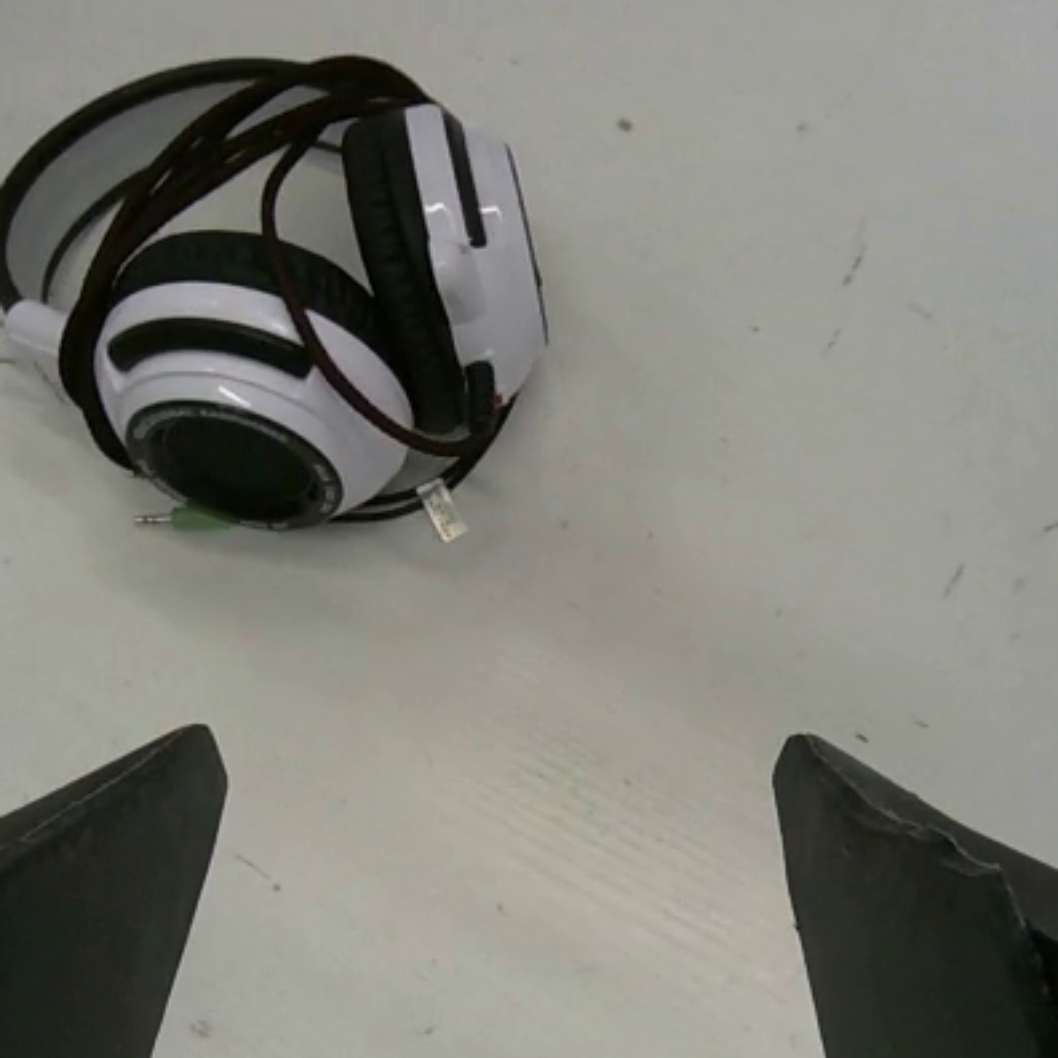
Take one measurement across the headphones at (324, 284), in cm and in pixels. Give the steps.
Actual size ≈ 17.4 cm
Endpoints: (12, 347), (531, 243)
Size in pixels = sqrt((531 - 12)^2 + (347 - 243)^2) = 529 px
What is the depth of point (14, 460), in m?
0.382
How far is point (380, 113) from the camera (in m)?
0.317
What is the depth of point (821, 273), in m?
0.411
